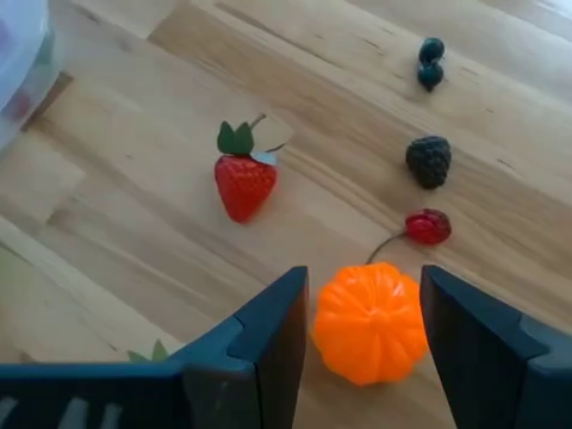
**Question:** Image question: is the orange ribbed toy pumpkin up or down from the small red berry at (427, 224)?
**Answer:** down

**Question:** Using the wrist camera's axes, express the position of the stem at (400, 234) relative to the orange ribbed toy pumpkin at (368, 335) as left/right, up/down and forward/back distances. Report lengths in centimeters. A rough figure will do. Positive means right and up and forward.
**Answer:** (+2, +4, +5)

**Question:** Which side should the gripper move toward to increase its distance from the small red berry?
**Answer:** left

